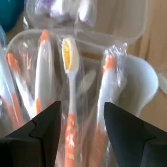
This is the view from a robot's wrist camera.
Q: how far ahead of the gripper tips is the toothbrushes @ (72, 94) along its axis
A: ~1.9 cm
